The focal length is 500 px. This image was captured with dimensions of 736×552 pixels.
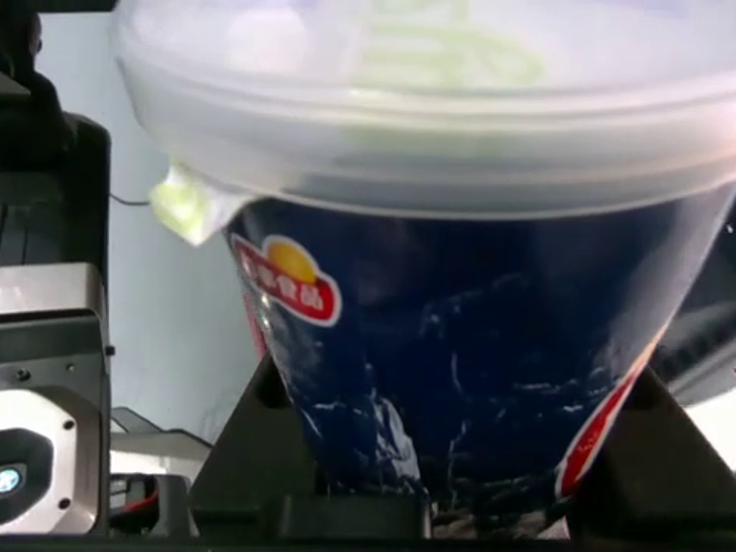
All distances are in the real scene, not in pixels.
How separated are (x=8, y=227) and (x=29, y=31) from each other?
164 millimetres

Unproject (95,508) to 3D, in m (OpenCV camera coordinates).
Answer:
(-0.195, 0.167, 0.373)

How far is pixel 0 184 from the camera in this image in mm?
474

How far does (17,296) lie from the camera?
0.422 metres

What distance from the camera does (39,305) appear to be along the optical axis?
1.383 feet

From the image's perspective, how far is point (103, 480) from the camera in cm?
38.5

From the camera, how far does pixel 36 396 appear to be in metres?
0.405

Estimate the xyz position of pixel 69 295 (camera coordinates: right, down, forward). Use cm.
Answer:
(-24.7, 1.6, 43.2)

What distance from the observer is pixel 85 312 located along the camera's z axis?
16.87 inches

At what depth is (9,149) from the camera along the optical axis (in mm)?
468

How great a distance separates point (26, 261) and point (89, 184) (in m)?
0.095

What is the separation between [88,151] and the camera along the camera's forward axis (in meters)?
0.513

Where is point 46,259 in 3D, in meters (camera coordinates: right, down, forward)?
(-0.275, -0.014, 0.447)

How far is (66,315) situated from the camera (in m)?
0.425
